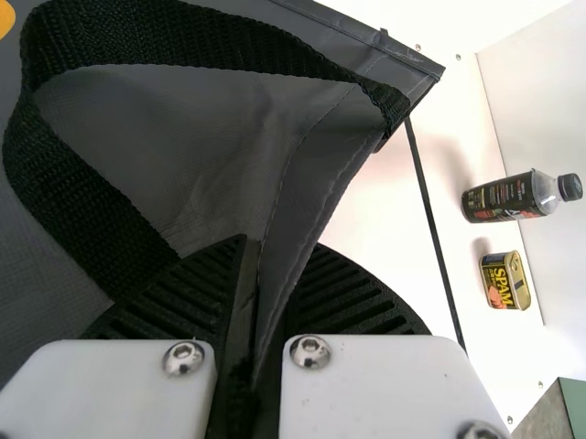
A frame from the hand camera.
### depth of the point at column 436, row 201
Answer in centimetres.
58.5 centimeters

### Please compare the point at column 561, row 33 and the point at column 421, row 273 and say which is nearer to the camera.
the point at column 421, row 273

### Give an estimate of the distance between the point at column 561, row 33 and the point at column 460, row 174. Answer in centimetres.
31.7 centimeters

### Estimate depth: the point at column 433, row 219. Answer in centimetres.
57.2 centimeters

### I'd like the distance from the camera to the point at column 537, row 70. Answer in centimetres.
67.7 centimeters

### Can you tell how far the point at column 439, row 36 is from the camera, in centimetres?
64.8 centimeters

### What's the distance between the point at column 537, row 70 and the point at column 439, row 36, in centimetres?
21.0 centimeters

